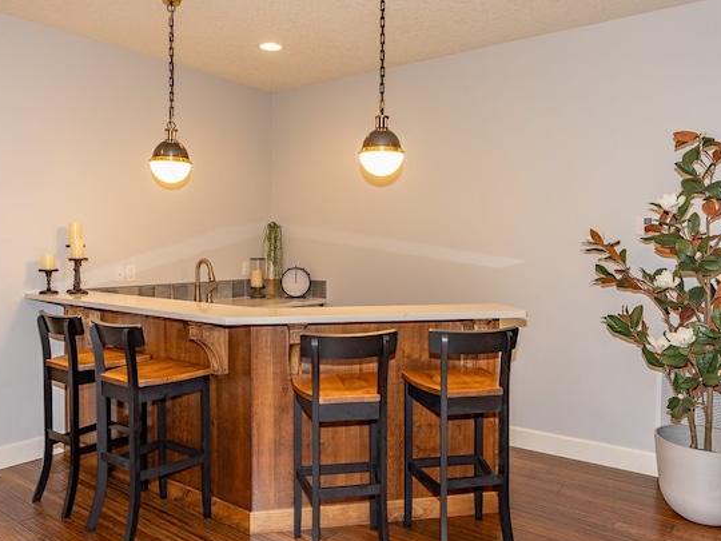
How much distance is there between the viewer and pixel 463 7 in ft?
11.4

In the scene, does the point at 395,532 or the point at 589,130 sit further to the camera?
the point at 589,130

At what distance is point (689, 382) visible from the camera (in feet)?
9.50

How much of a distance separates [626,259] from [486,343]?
1648 millimetres

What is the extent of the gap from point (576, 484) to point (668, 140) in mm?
2077

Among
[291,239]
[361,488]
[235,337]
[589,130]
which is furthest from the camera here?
[291,239]

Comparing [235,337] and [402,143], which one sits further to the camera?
[402,143]

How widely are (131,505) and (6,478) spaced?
51.7 inches

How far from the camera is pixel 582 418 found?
12.6 feet

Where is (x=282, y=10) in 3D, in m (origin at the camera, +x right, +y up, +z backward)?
(-0.45, 1.51, -3.54)

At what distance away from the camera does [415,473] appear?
2793 millimetres

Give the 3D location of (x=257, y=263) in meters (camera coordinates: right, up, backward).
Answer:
(-0.92, 0.06, -5.42)

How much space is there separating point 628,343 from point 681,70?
1.64 meters

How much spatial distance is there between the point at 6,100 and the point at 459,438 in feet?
10.9

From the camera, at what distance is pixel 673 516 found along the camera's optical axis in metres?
3.01

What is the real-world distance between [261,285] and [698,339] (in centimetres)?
348

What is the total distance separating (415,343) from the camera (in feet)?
9.95

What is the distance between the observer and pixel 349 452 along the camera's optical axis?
2.99 meters

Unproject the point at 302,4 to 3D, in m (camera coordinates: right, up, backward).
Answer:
(-0.33, 1.51, -3.47)

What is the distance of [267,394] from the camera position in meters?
2.92

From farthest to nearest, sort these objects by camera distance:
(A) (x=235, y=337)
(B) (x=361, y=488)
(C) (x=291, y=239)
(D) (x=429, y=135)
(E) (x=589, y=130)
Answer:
(C) (x=291, y=239), (D) (x=429, y=135), (E) (x=589, y=130), (A) (x=235, y=337), (B) (x=361, y=488)

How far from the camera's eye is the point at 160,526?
9.67ft

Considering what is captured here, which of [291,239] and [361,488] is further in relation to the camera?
[291,239]
